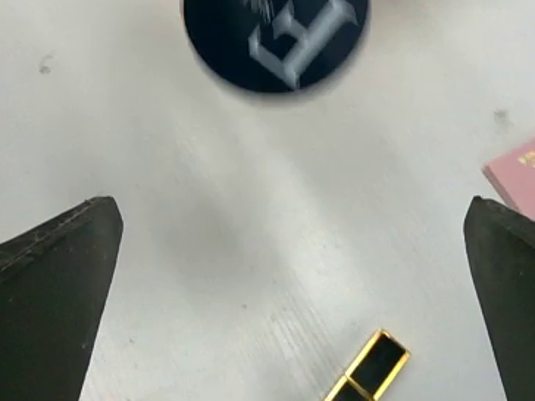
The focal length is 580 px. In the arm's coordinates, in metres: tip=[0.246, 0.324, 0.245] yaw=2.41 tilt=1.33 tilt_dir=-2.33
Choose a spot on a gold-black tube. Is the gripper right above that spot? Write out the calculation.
Gold-black tube: at (359, 391)
Where the gripper would land: (255, 338)
Error right in the image: about 0.061 m
Error up in the image: about -0.032 m
Image right, in the arm's axes = (cos(yaw), sin(yaw)) = (cos(2.41), sin(2.41)) = (-0.744, 0.668)
Image up, in the arm's axes = (-sin(yaw), cos(yaw)) = (-0.668, -0.744)
Move = error right * image right + error up * image up = 0.061 * (-0.744, 0.668) + (-0.032) * (-0.668, -0.744) = (-0.024, 0.065) m
New position = tip + move = (0.246, 0.324) + (-0.024, 0.065) = (0.222, 0.389) m
Length of the move = sqrt((-0.024)^2 + 0.065^2) = 0.069 m
Lined up (within 0.02 m)? 0.069 >= 0.02, so no
